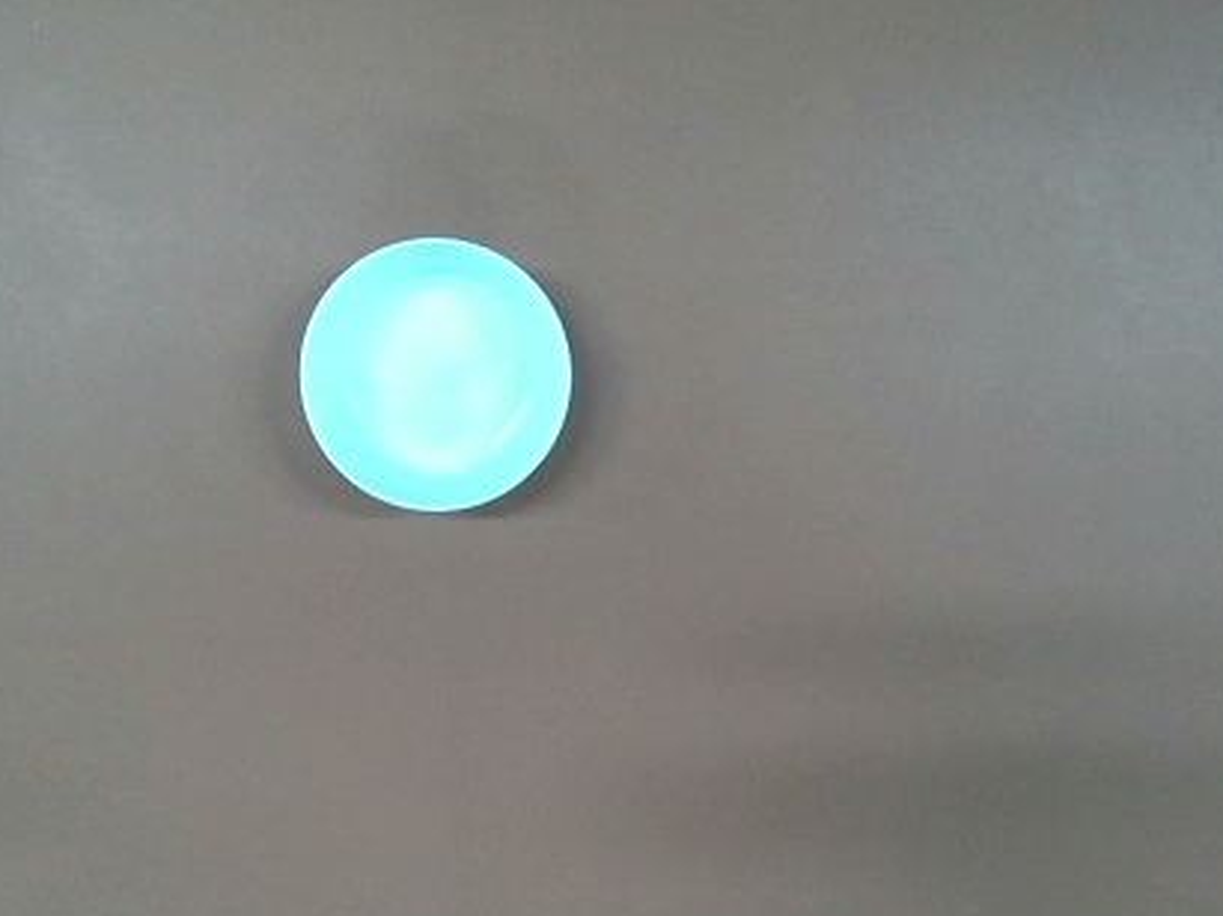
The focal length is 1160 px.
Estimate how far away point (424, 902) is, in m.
0.59
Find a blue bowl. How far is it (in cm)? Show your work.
Pixel: (435, 379)
Edges: (299, 376), (575, 376)
Size in the image = 575 - 299 = 276 px
Physical size ~ 12.5 cm
Distance = focal length * physical size / size in the image = 1160 * 12.5 / 276 = 52.5 cm
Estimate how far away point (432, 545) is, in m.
0.56
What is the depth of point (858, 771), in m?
0.58
